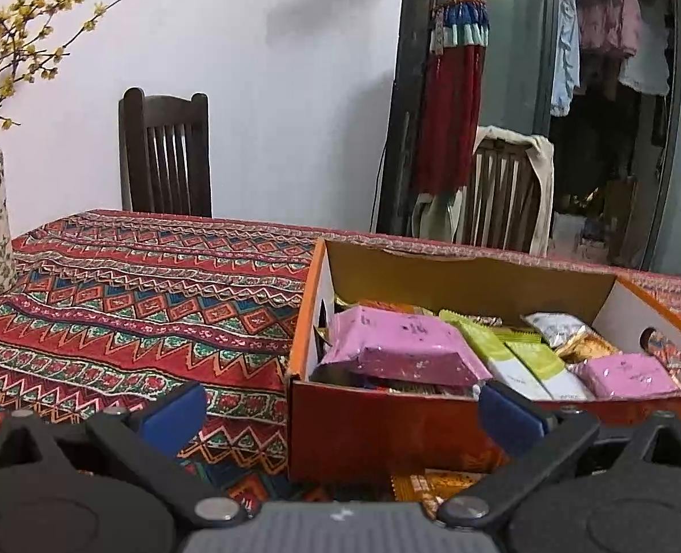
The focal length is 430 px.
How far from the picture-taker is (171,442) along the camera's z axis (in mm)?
106

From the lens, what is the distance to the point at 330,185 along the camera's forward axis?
192.3cm

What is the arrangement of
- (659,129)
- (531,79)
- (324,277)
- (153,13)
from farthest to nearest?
(659,129) → (531,79) → (153,13) → (324,277)

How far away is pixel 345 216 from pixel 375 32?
87.3 centimetres

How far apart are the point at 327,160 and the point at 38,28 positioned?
157.1cm

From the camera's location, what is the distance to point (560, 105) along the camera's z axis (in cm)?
222.7

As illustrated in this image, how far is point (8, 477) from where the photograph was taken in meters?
0.053

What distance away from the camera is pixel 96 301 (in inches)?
14.48

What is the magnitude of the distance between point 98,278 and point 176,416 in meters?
0.377

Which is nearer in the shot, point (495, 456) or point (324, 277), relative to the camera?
point (495, 456)

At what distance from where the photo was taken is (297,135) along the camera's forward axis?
184.1 cm

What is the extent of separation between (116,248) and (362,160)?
1516 mm

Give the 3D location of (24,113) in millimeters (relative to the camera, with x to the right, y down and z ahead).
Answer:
(-468, -242, 471)

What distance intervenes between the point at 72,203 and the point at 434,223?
127.7 centimetres

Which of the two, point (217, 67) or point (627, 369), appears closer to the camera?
point (627, 369)

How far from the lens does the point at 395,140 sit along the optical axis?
1.807 metres

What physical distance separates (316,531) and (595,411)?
0.191 m

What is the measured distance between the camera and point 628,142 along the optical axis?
125.50 inches

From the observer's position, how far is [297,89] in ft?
5.810

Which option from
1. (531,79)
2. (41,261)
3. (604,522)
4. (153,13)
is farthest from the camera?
(531,79)

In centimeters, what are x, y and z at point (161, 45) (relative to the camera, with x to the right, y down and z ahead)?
(-42.2, -54.5, 83.9)

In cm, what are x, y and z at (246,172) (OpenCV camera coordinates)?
(-39.3, -43.6, 172.6)

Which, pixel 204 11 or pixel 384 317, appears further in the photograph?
pixel 204 11
